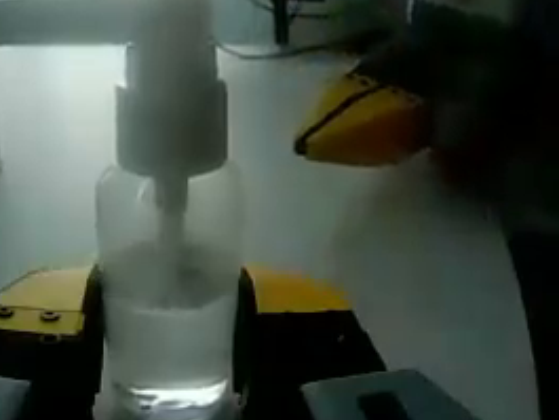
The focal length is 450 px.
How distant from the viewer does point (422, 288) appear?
6.59 inches

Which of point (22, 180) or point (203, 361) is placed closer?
point (203, 361)

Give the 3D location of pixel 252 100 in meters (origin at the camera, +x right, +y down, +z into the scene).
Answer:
(-0.026, -0.105, 0.420)

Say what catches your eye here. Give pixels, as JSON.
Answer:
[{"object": "clear pump bottle", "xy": [165, 304]}]

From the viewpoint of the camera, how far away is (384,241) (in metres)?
0.199

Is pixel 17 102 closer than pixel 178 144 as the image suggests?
No

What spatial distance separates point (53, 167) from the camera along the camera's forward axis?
0.843 ft

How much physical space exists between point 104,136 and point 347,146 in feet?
0.710

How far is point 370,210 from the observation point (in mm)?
225

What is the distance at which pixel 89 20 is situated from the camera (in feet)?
4.443

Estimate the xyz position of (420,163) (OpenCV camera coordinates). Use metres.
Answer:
(0.091, -0.024, 0.277)

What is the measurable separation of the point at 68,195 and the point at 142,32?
0.181 meters

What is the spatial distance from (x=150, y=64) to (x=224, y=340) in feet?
0.214

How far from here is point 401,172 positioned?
0.266 m

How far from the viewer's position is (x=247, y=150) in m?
0.298

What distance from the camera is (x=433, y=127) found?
0.656ft

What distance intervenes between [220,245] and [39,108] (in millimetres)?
378

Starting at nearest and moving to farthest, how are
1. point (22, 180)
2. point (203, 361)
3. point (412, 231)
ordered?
point (203, 361), point (412, 231), point (22, 180)
